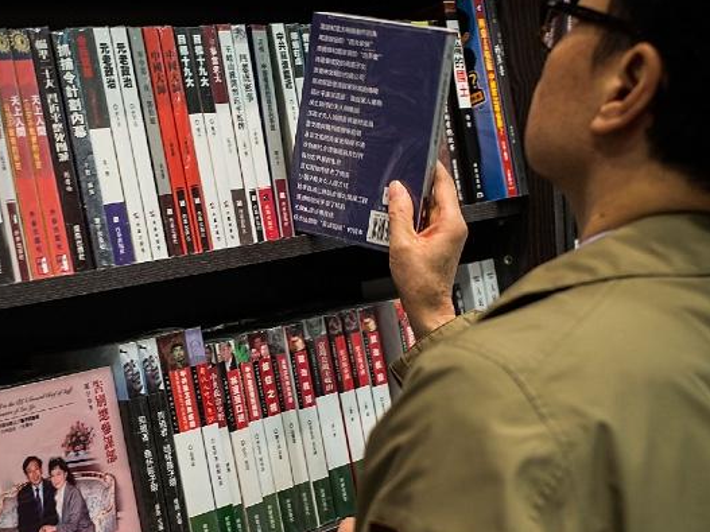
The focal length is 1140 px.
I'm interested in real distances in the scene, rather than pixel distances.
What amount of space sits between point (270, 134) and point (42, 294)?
394mm

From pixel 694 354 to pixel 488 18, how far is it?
0.89 meters

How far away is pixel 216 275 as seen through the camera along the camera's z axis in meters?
1.67

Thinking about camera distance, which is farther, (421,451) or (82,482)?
(82,482)

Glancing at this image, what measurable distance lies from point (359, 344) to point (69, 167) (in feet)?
1.57

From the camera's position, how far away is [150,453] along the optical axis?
4.16 ft

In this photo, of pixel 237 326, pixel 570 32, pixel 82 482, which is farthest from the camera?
pixel 237 326

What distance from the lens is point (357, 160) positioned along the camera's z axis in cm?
135

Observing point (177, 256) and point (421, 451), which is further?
point (177, 256)

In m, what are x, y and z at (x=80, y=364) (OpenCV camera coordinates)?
(-0.31, 0.11, 1.27)

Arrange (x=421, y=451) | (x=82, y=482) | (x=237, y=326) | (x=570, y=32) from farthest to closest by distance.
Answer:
(x=237, y=326) > (x=82, y=482) > (x=570, y=32) > (x=421, y=451)

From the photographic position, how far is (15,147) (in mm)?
1156

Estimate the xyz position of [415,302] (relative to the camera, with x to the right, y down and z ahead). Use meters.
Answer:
(0.07, 0.04, 1.33)

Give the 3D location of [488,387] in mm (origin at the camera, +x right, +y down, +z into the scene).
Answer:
(85, 79, 764)

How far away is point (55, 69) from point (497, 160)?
0.66 m

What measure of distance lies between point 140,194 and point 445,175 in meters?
0.36

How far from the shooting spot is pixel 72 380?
1206 millimetres

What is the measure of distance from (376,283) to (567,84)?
729 millimetres

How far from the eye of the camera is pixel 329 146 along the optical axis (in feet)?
4.49

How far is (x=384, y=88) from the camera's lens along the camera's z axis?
1.32 metres

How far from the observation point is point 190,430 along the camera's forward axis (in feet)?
4.30

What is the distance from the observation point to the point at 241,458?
53.4 inches

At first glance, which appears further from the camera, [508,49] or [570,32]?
[508,49]
